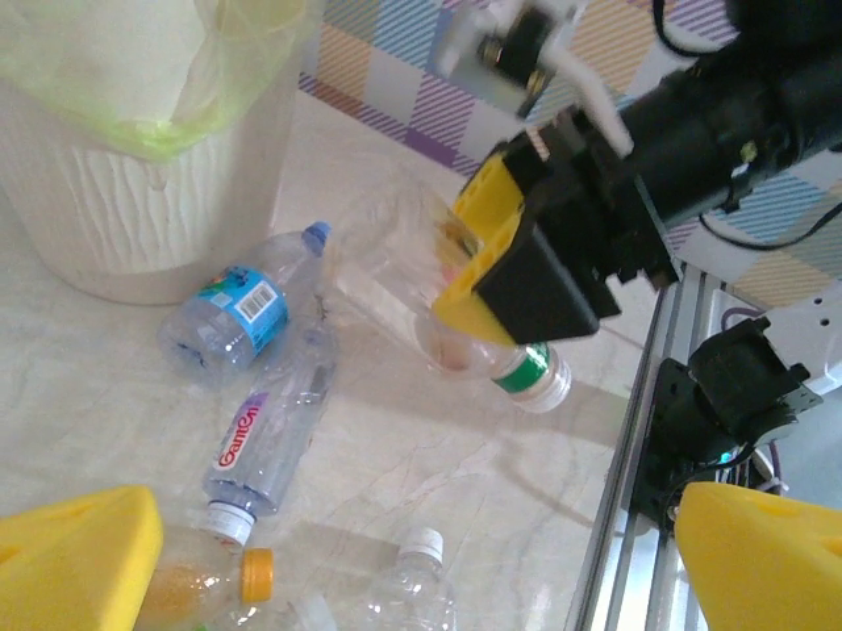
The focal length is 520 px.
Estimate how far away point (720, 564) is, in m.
0.082
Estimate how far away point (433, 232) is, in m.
0.235
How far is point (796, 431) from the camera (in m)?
0.565
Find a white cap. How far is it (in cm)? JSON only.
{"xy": [422, 539], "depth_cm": 35.9}
